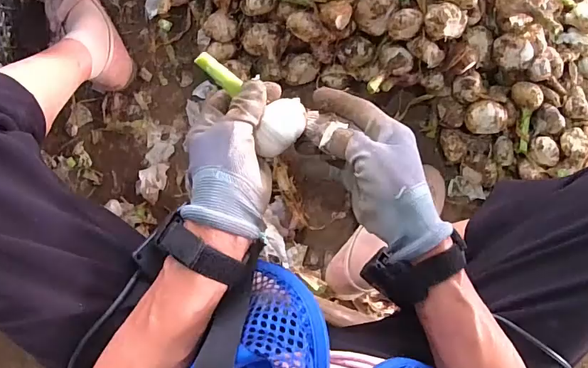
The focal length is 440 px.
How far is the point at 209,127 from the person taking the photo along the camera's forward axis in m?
0.34

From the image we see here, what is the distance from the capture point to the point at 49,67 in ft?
1.46

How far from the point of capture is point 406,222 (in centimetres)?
32.3

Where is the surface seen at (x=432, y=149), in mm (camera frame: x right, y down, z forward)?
(219, -58, 673)

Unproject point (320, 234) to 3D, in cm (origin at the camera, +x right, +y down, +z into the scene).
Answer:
(4.0, 7.6, 66.7)

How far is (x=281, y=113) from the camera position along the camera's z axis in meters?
0.36

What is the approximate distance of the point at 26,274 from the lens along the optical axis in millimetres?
276

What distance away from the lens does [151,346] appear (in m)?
0.28

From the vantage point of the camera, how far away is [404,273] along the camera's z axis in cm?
33.2

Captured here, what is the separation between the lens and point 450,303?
31.5 cm

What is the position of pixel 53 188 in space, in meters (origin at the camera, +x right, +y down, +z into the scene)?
(-0.192, -0.001, 0.315)

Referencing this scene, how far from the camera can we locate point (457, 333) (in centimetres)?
30.8
